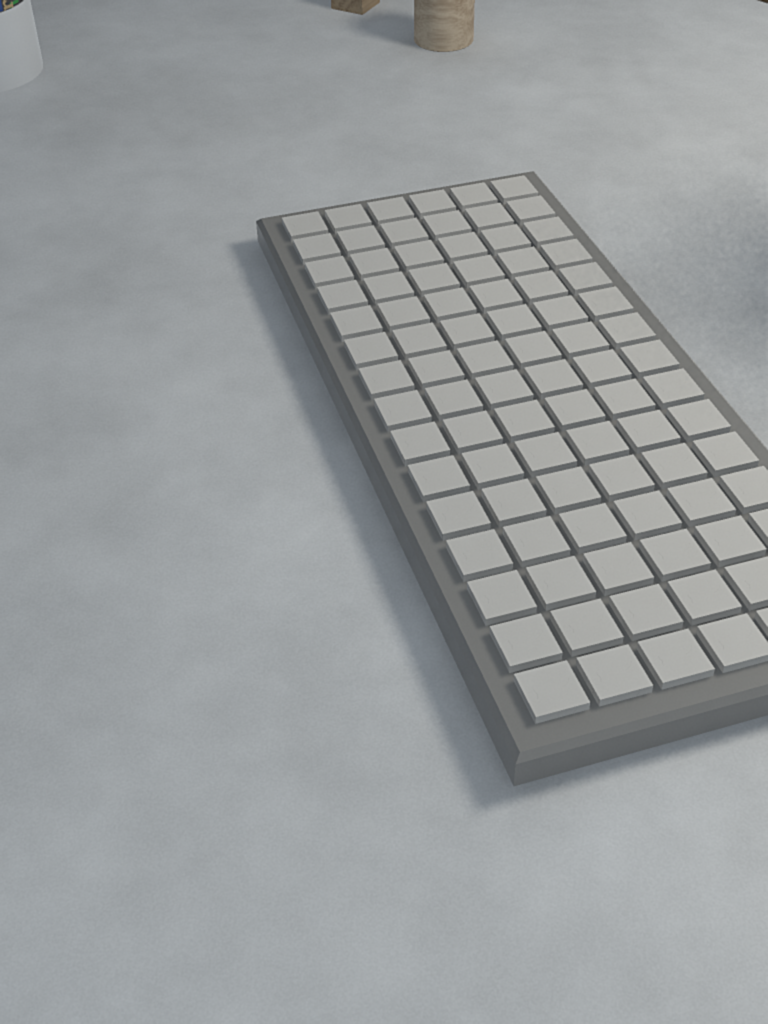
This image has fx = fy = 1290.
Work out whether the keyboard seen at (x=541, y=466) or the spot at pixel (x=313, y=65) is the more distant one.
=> spot at pixel (x=313, y=65)
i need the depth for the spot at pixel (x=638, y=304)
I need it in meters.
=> 0.501
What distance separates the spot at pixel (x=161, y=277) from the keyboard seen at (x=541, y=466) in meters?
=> 0.208
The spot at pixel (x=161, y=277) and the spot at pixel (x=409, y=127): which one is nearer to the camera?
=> spot at pixel (x=161, y=277)
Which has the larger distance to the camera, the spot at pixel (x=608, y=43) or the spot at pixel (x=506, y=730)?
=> spot at pixel (x=608, y=43)
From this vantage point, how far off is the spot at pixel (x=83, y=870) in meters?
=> 0.338
